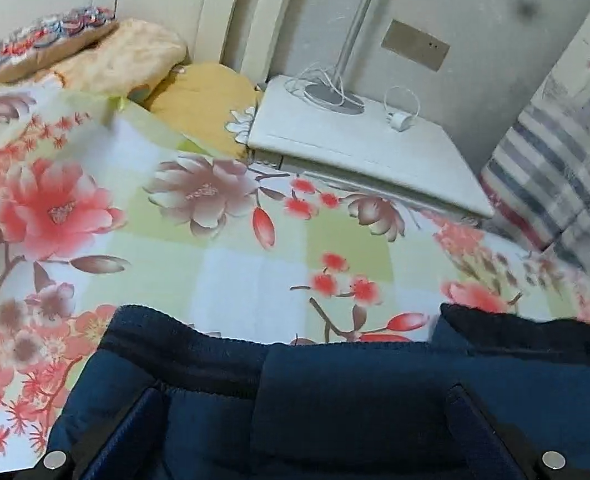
Depth estimate for the surface at 338,164, please.
[A] 1.25 meters [B] 2.60 meters [C] 5.42 meters [D] 0.60 meters
D
Depth estimate for the surface at 550,171, please.
[A] 0.17 meters [B] 0.63 meters [C] 0.32 meters
B
Depth estimate for the surface at 298,144, please.
[A] 0.16 meters [B] 0.39 meters [C] 0.25 meters [D] 0.60 meters
D
Depth estimate for the surface at 281,150, please.
[A] 1.27 meters [B] 0.27 meters [C] 2.74 meters [D] 0.59 meters
D
Depth estimate for the surface at 442,78, please.
[A] 0.51 meters [B] 0.31 meters [C] 0.84 meters
C
